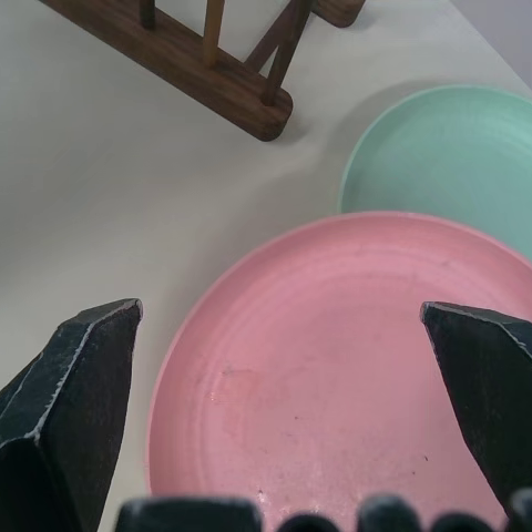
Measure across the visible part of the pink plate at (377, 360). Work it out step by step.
True span: about 12.8 cm
Edge pixels: (377, 213), (377, 492)
Apparent span = 492 - 213 = 279 px
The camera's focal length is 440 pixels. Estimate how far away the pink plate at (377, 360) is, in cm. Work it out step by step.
Distance from the camera = focal length * true span / apparent span = 440 * 12.8 / 279 = 20.2 cm
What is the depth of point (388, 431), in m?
0.21
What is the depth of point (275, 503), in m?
0.19
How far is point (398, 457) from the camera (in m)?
0.20
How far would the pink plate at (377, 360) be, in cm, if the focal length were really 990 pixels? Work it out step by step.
Distance from the camera = focal length * true span / apparent span = 990 * 12.8 / 279 = 45.4 cm
